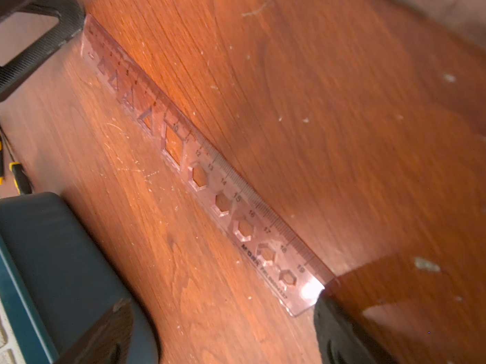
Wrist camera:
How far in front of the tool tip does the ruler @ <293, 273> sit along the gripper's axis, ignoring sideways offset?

Roughly 1.1 cm ahead of the tips.

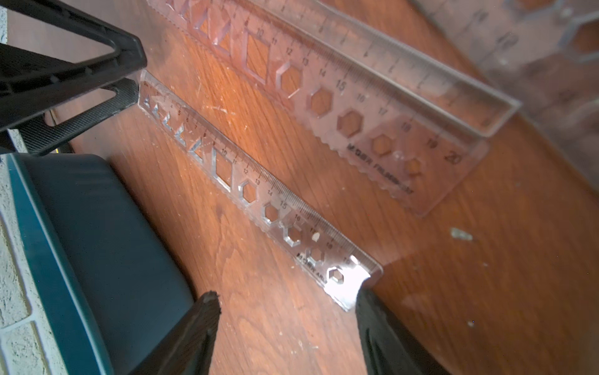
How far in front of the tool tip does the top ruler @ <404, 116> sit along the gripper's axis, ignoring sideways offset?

Roughly 1.6 cm ahead of the tips.

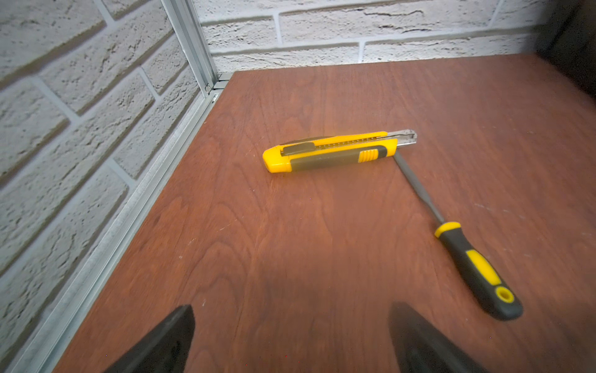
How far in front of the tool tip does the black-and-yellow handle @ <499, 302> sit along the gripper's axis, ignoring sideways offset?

Roughly 2.0 cm ahead of the tips.

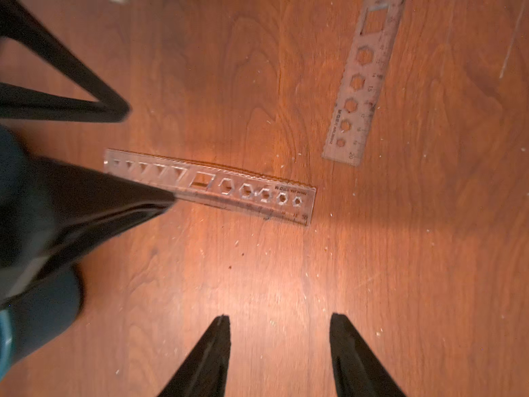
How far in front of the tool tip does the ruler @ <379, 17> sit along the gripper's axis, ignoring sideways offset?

Roughly 15.1 cm ahead of the tips.

